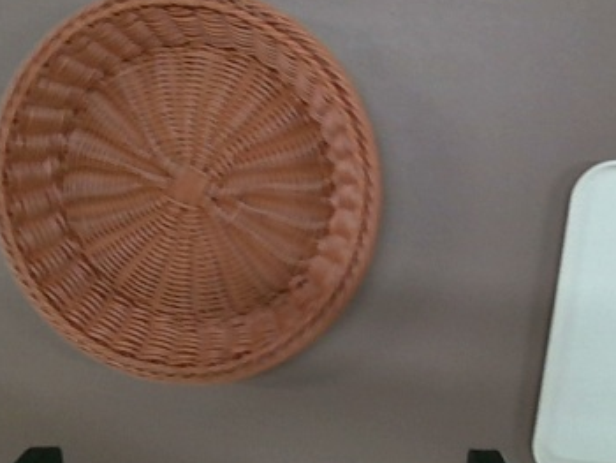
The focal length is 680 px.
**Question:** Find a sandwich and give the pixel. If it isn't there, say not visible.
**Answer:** not visible

